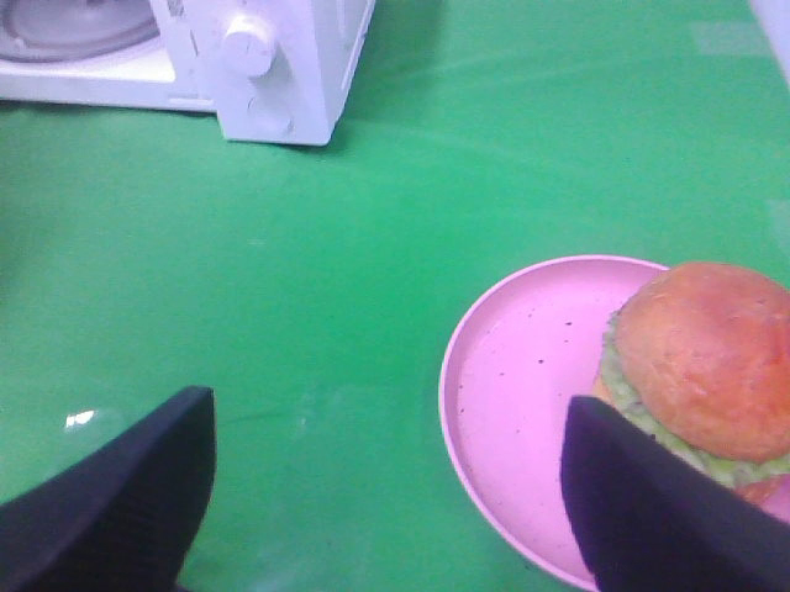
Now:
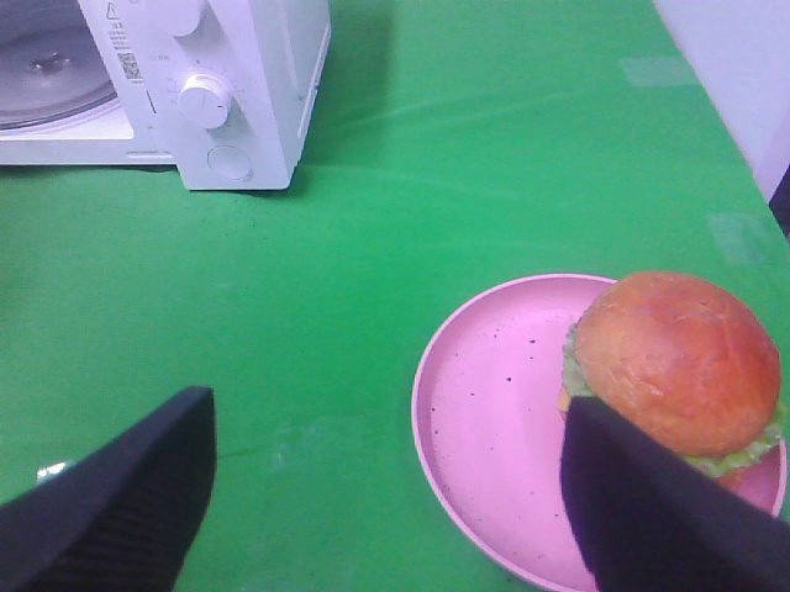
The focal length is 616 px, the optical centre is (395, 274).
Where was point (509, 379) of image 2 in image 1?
[541, 361]
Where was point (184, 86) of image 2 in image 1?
[229, 29]
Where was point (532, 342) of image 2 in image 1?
[569, 324]
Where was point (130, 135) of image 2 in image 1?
[171, 77]
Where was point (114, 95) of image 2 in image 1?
[157, 33]
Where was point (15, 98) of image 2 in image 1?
[57, 33]
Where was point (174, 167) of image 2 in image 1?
[214, 114]
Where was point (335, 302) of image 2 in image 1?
[368, 268]
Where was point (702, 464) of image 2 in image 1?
[739, 468]
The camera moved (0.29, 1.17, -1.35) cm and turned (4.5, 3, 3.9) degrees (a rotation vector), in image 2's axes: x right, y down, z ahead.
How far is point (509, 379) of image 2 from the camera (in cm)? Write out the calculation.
Match in image 1: (541, 361)
Lens distortion: small
With the camera's turn undone = (541, 361) rotated by (-4.5, -3, -3.9) degrees = (516, 401)
Shift in y = 401 - 379 = 22 px
Pixels from centre = 401 - 274 = 127 px
Depth = (focal length × move down - pixels from centre × move ahead) / shift = (616 × 1.17 - 127 × (-1.35)) / 22 = (720.72 - (-171.45)) / 22 = 892.17 / 22 = 40.6 cm
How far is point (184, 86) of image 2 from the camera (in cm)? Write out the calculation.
Match in image 1: (229, 29)
Lens distortion: small
With the camera's turn undone = (229, 29) rotated by (-4.5, -3, -3.9) degrees = (184, 93)
Shift in y = 93 - 86 = 7 px, too small to triangulate
Estimated depth ≈ 44.4 cm
